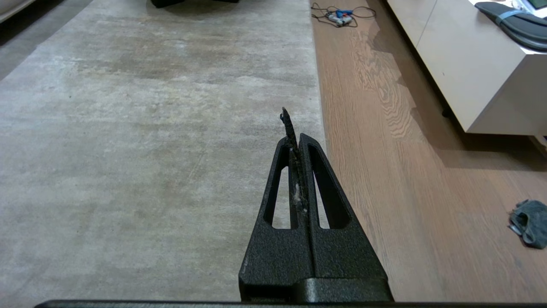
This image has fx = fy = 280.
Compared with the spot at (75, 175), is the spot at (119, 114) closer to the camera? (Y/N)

N

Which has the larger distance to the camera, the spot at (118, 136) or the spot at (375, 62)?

Between the spot at (118, 136) and the spot at (375, 62), the one lying at greater depth is the spot at (375, 62).

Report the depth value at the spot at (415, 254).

The image puts the spot at (415, 254) at a depth of 77.2 centimetres.

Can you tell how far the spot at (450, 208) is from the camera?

The image puts the spot at (450, 208) at a depth of 86.9 centimetres.

